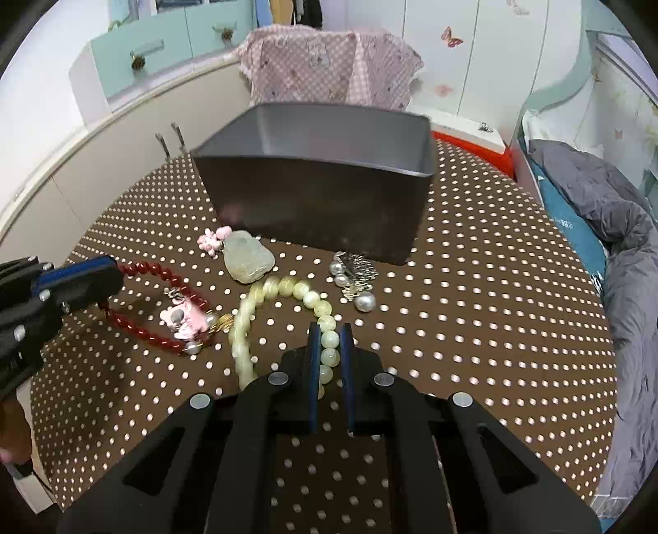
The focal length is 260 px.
**How far would I have to move to get from the box at (320, 180) to the pink charm at (185, 318) in a straight line? I need it in cm. Reply in plain English.**
Roughly 11.3 centimeters in a straight line.

**How far would I have to move to get from the silver pearl brooch at (356, 275) to the pale jade pendant at (247, 258) in a straight line? I need it in cm. Reply in plain English.**
Roughly 7.0 centimeters in a straight line.

**Grasp planning: width of the pale jade pendant? I need it in cm. Reply in plain English.**
Something like 2.9 centimeters.

